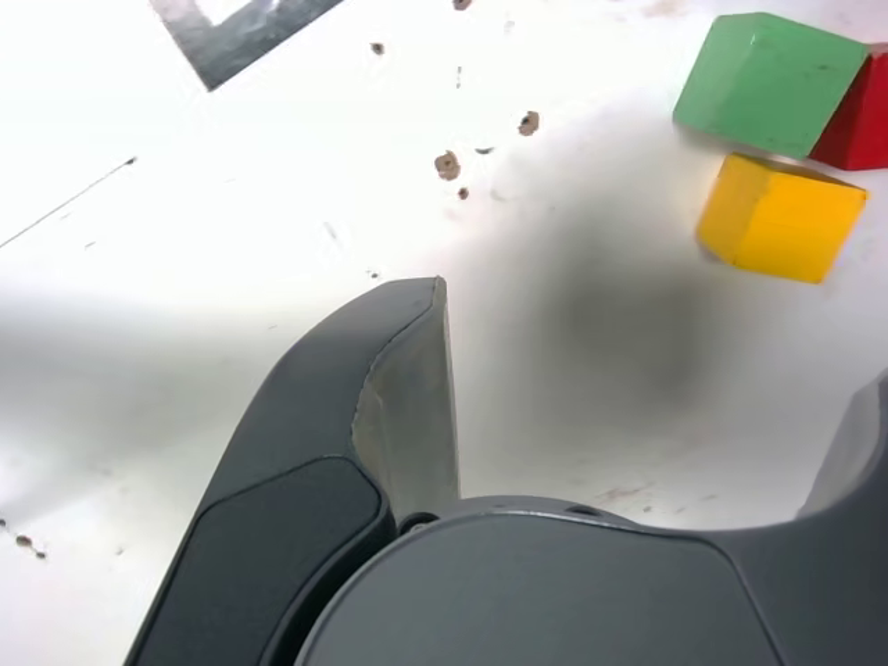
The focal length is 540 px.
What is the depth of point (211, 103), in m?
0.235
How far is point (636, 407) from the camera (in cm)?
30.5
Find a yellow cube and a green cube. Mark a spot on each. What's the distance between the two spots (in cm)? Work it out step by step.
Yellow cube: at (779, 218), depth ≈ 21.2 cm
Green cube: at (769, 79), depth ≈ 18.8 cm
Offset in the image plane ≈ 4.7 cm
Depth offset = 21.2 - 18.8 = 2.4 cm
Straight-line distance = sqrt(offset in the image plane^2 + depth offset^2) = sqrt(4.7^2 + 2.4^2) = 5.3 cm
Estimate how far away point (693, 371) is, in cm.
29.3
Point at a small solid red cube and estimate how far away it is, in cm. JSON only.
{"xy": [852, 144], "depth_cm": 19.8}
